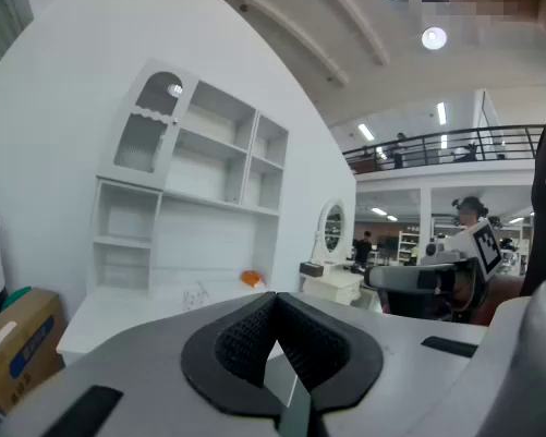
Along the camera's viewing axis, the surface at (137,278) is 75 centimetres out.
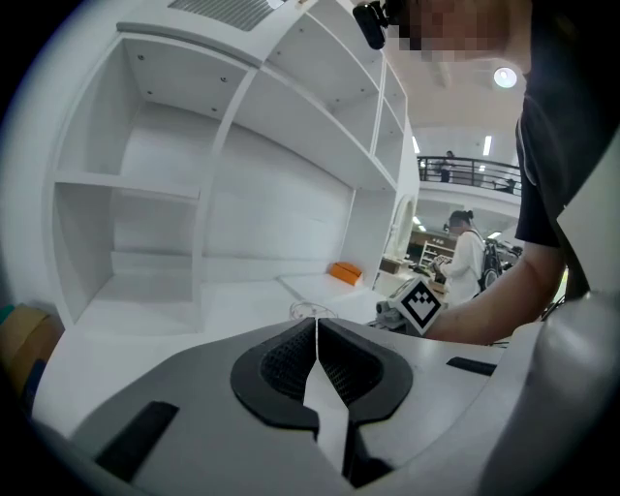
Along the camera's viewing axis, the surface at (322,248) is 73 centimetres out.
